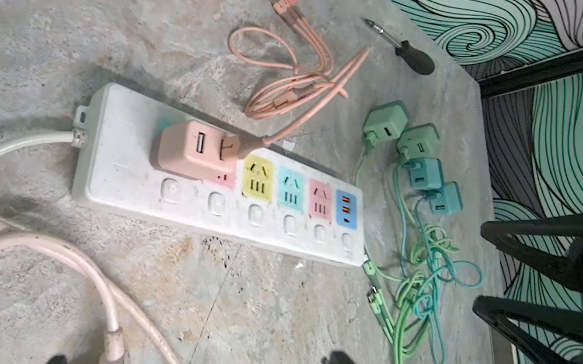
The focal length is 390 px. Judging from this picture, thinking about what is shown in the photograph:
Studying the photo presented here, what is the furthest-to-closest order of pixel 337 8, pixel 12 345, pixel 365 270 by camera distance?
pixel 337 8
pixel 365 270
pixel 12 345

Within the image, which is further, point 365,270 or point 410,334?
point 410,334

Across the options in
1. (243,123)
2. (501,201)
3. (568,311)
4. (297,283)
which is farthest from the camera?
(501,201)

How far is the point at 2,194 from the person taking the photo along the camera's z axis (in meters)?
0.21

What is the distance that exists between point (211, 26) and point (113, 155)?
7.06 inches

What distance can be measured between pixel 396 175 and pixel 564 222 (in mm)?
217

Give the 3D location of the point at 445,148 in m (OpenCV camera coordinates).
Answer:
(0.241, -0.055, 0.722)

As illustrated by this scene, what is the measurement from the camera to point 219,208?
29.8 centimetres

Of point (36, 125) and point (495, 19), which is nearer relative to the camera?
point (36, 125)

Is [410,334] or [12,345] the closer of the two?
[12,345]

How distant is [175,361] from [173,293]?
0.04 meters

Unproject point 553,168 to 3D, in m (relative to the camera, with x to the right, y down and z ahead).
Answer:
(0.468, -0.030, 0.865)

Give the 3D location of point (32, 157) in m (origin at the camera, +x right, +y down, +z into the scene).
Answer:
(-0.167, -0.014, 0.222)

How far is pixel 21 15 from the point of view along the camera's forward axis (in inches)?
8.84

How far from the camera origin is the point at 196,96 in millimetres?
334

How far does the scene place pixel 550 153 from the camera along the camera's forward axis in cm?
87.3

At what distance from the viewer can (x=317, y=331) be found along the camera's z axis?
16.26 inches

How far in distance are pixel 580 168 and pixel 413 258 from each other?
0.46 m

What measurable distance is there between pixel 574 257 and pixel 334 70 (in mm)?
282

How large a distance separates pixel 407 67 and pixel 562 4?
0.951 ft

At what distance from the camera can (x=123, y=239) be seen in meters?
0.27

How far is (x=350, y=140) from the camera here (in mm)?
513

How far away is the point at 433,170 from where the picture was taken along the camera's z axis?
60.7cm
